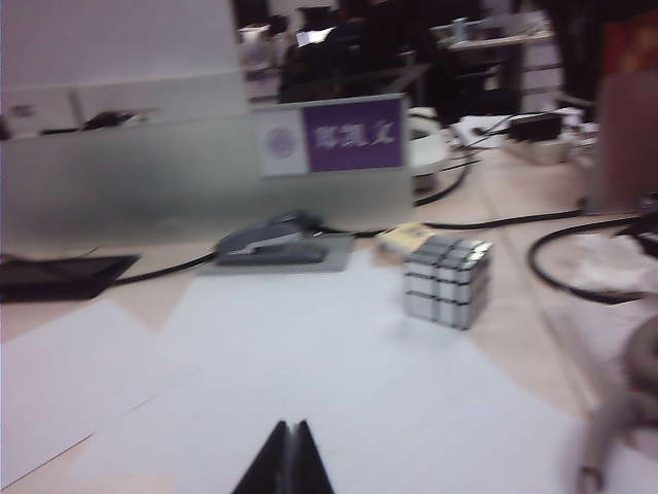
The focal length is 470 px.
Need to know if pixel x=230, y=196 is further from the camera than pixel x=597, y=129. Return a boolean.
True

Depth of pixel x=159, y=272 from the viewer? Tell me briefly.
The distance from the camera to pixel x=159, y=272 is 57.2 cm.

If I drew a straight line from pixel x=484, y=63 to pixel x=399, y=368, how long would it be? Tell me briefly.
The distance of pixel x=484, y=63 from pixel x=399, y=368 is about 373.8 cm.

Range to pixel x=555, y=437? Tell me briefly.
The camera is separated from pixel x=555, y=437 by 29.2 cm.

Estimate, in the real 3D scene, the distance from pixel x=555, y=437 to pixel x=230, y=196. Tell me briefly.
The segment joining pixel x=555, y=437 and pixel x=230, y=196 has a length of 46.9 cm.

